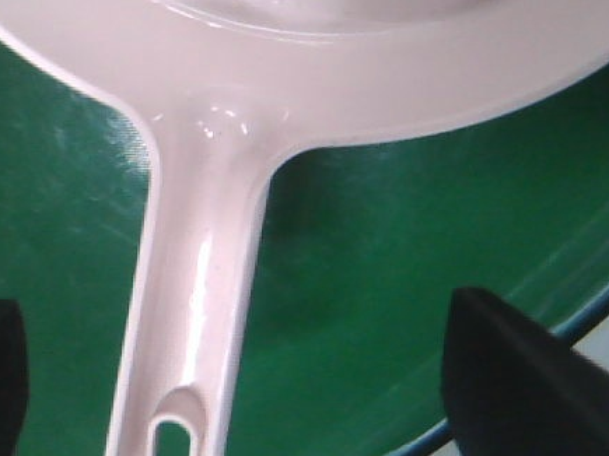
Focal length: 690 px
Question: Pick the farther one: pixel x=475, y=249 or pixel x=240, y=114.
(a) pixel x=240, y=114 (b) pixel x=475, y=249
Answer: b

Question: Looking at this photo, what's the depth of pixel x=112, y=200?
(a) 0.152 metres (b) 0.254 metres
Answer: b

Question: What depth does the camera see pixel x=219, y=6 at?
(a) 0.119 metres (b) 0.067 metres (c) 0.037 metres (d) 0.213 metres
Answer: d

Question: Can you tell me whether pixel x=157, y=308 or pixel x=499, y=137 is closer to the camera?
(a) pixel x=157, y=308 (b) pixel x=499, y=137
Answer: a

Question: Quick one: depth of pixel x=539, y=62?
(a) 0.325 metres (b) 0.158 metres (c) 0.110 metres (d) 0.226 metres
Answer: b

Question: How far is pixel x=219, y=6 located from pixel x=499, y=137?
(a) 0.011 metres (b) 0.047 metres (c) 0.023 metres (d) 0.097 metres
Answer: d

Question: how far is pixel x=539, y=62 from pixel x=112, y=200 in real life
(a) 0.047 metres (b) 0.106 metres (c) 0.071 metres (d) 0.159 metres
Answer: d

